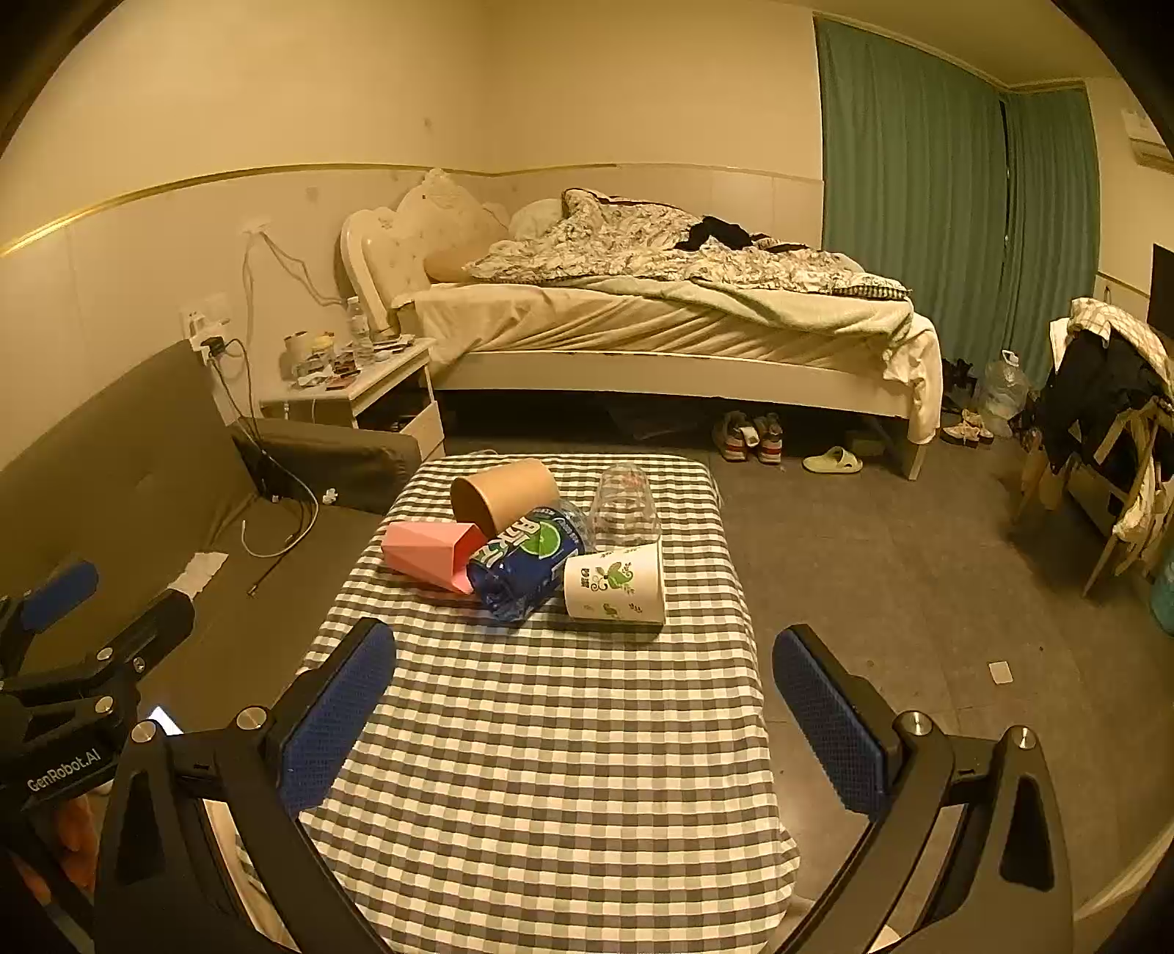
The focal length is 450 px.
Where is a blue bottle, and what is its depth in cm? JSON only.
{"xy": [515, 571], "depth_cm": 36.2}
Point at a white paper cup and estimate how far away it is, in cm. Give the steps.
Location: (621, 584)
Endpoints: (563, 589), (663, 582)
Span in pixels = √((663 - 563)² + (589 - 582)²) = 100 px
Real span ≈ 8.0 cm
Depth = focal length · real span / span in pixels = 450 · 8.0 / 100 = 36.0 cm
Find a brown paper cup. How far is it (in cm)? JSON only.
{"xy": [491, 498], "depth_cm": 41.4}
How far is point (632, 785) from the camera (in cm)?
26.1
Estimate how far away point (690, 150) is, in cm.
207.8
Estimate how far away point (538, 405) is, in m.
1.96
